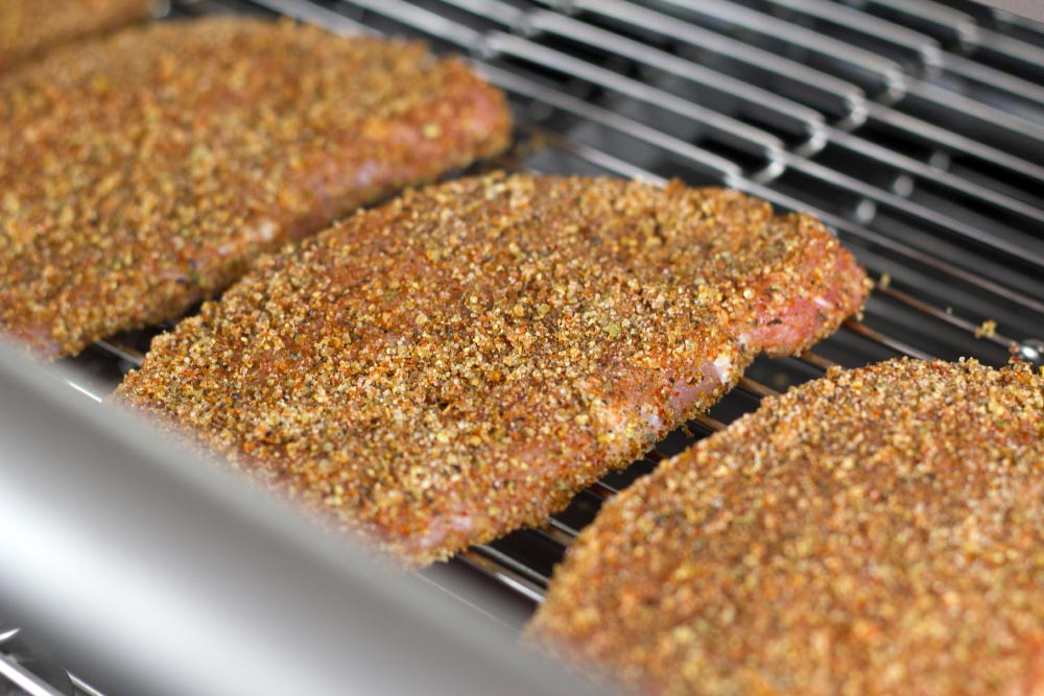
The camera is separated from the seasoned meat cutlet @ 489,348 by 29cm.
